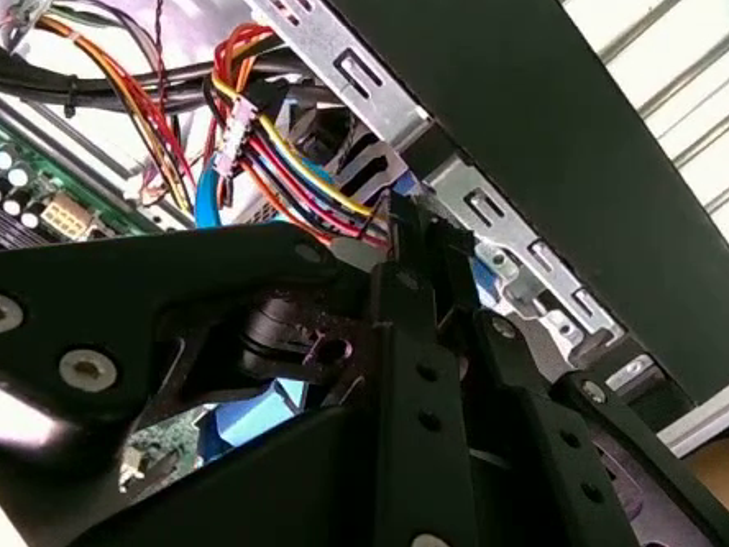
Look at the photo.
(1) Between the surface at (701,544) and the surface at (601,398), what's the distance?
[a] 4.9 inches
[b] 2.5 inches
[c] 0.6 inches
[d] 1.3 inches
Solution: [d]
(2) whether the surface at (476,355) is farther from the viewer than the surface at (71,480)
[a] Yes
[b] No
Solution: [a]
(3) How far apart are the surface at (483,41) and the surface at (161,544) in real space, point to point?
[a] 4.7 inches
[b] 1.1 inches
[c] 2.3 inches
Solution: [a]
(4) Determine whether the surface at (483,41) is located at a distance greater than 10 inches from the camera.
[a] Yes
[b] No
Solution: [b]
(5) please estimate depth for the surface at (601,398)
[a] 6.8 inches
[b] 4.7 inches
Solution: [b]
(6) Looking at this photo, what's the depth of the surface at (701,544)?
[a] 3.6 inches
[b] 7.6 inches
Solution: [a]
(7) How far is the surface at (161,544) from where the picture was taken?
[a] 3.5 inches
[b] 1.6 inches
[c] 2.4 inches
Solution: [c]
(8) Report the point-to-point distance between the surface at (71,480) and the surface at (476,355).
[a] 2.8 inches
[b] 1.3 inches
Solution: [a]
